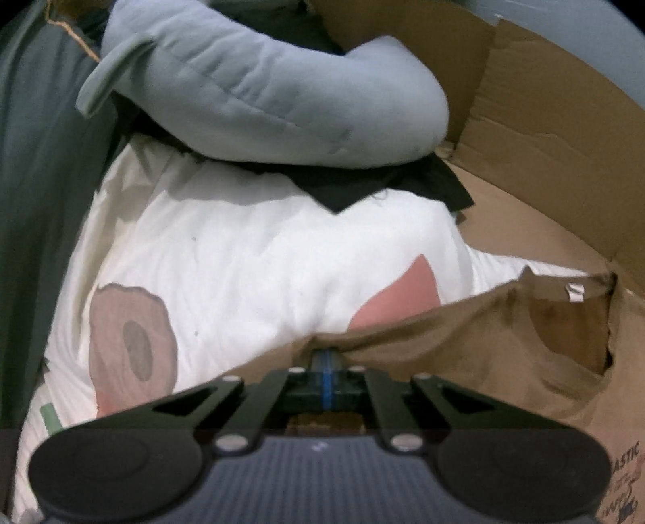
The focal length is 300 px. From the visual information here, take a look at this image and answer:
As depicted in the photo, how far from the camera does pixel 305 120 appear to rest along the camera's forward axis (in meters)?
0.14

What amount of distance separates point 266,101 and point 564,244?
0.39m

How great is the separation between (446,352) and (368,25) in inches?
11.47

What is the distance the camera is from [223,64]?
4.36 inches

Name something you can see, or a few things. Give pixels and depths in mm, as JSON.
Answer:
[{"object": "curved grey-blue cushion", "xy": [258, 93], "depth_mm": 122}]

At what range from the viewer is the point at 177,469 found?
0.150ft

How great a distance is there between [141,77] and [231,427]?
6.29 inches

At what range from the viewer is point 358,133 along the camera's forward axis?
0.15 meters

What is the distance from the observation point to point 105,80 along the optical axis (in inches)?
3.69

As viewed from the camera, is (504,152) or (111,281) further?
(504,152)

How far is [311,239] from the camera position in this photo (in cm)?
16.4

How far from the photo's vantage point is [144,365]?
0.14m

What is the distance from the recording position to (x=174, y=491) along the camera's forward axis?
3.9 cm

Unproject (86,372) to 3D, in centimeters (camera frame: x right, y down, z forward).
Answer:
(-15.5, 5.9, 14.2)

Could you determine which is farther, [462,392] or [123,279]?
[123,279]

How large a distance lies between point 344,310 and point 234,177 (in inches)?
4.60

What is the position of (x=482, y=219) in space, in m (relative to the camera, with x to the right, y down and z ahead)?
(0.175, -0.069, 0.298)
